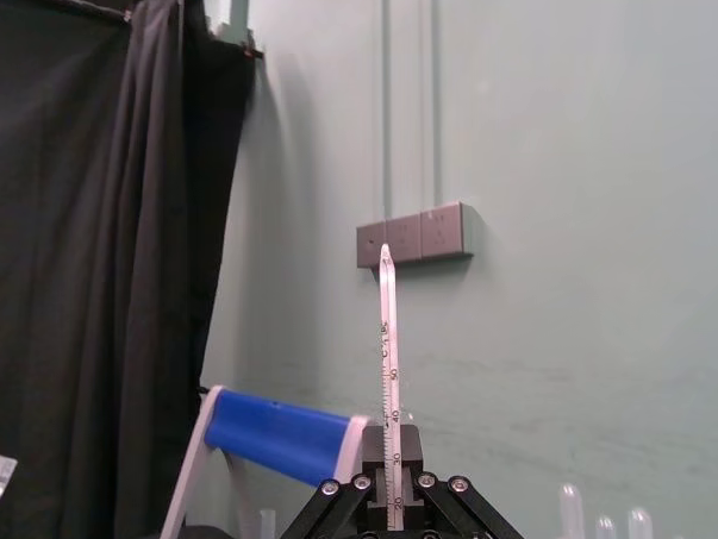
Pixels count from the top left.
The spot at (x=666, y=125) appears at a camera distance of 60.9 cm.
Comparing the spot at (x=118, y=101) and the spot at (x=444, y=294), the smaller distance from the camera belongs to the spot at (x=444, y=294).
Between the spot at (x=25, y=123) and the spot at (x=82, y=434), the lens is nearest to the spot at (x=82, y=434).
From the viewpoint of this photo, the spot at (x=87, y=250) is 112.3 cm away.
